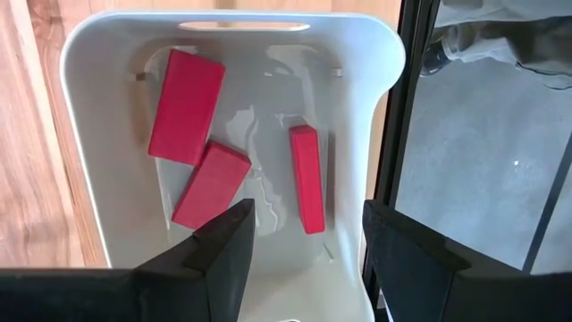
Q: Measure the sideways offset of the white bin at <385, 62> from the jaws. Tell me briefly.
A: Probably 3.6 cm to the right.
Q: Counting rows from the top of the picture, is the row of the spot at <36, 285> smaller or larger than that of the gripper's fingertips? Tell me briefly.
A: The row number is larger for the spot at <36, 285>.
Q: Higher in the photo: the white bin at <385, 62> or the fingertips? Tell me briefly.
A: The white bin at <385, 62> is higher in the photo.
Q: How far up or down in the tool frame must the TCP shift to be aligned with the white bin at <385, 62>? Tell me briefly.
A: Go 5.4 cm up.
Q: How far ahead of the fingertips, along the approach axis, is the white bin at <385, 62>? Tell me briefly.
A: 4.8 cm.
